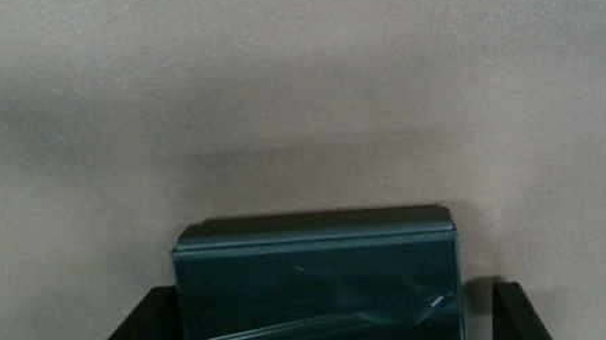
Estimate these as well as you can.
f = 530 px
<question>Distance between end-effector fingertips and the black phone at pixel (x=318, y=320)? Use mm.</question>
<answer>38 millimeters</answer>
